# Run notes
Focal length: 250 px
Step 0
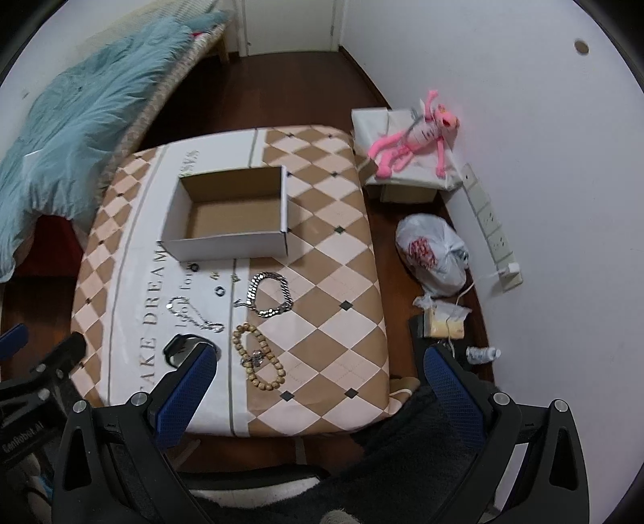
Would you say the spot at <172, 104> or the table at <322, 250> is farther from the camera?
the spot at <172, 104>

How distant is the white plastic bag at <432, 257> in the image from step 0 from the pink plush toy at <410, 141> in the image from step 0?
45.6 cm

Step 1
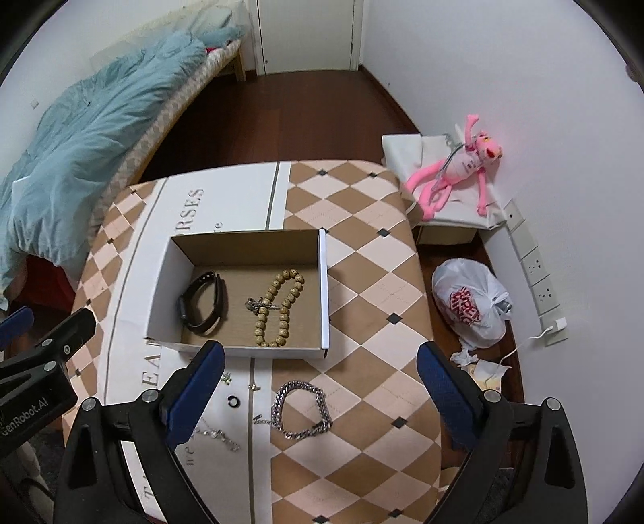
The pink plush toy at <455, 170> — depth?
67.0 cm

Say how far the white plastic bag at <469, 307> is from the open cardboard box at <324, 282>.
51.3 cm

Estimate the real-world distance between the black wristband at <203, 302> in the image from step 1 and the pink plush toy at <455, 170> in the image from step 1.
79.3 cm

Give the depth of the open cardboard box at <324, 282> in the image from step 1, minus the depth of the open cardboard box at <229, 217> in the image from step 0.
-16.1 cm

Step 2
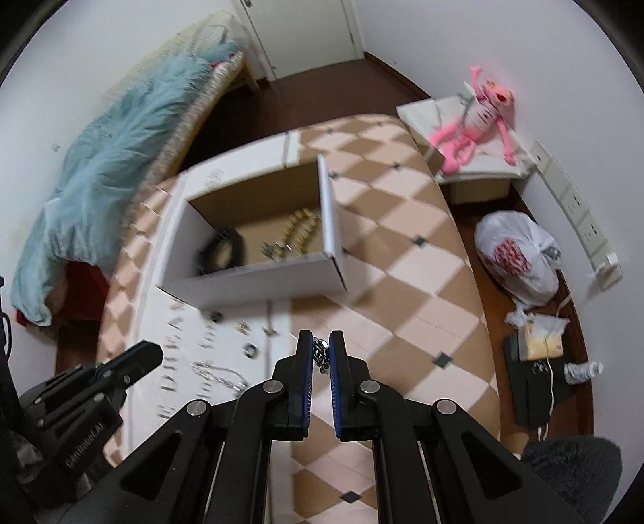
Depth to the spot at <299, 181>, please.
25.7 cm

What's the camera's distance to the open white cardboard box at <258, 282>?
20.9 cm

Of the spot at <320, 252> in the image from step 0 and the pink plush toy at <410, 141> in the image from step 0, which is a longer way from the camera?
the pink plush toy at <410, 141> in the image from step 0

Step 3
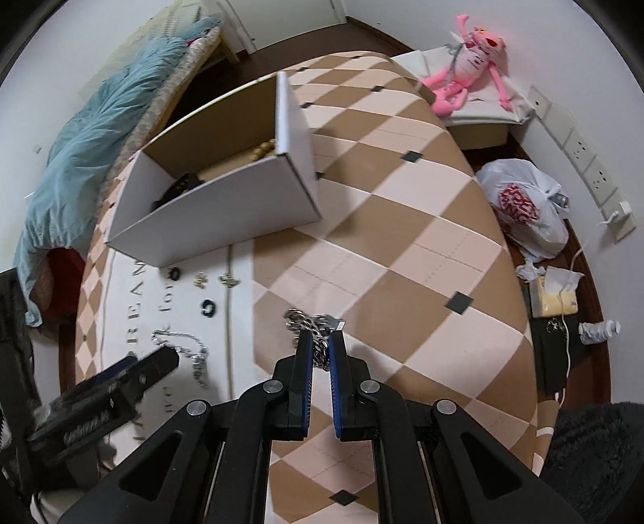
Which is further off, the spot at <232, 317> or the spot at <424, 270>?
the spot at <232, 317>

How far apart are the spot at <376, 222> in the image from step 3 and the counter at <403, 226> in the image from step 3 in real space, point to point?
1.9 cm

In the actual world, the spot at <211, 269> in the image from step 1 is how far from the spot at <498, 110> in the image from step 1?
89.4 cm

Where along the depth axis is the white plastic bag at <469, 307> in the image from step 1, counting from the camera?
55.4 cm

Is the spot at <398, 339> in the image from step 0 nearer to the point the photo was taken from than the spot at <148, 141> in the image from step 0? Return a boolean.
true

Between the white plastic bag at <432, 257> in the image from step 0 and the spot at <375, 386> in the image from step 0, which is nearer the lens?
the spot at <375, 386> in the image from step 0

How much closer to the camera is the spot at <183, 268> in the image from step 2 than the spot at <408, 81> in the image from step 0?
62.3 cm

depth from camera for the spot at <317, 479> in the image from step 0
26.8 cm

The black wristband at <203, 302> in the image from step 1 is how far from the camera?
28.2 cm

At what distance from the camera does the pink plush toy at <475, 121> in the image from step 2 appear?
54.7 cm

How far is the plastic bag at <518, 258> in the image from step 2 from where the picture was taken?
44.1 cm

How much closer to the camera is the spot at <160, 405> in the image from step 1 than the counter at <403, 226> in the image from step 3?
9.9 cm

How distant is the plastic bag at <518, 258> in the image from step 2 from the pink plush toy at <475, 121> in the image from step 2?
44.8 cm

